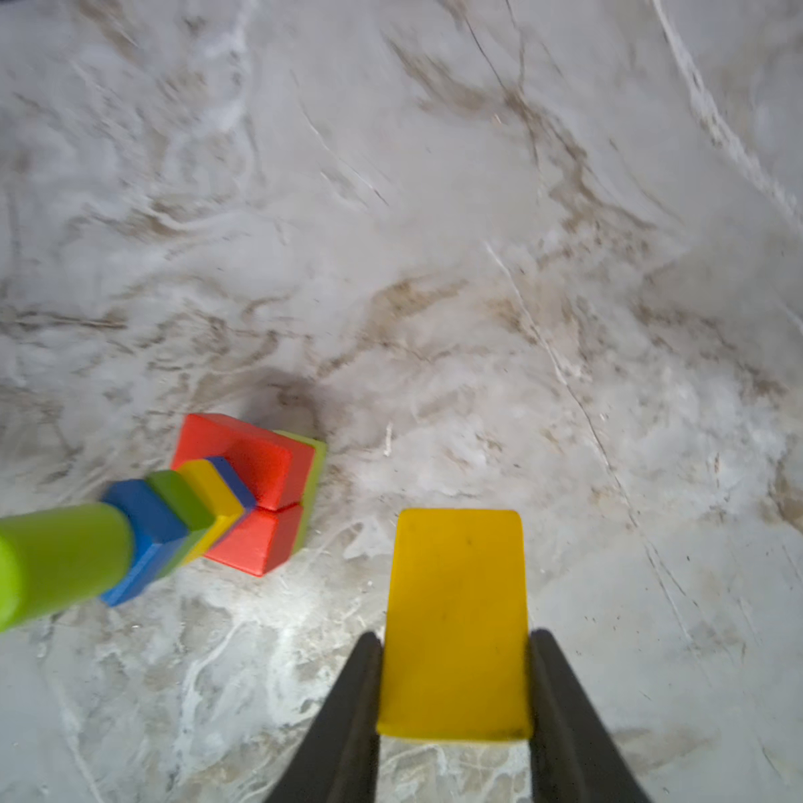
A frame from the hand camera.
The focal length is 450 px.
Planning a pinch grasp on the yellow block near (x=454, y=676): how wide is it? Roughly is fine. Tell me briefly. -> 28 millimeters, roughly.
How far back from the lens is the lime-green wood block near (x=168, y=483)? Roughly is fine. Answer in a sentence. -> I'd say 179 millimeters.
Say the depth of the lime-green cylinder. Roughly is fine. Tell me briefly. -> Close to 122 millimeters.
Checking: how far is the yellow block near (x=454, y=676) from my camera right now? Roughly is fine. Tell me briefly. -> Estimated at 85 millimeters.
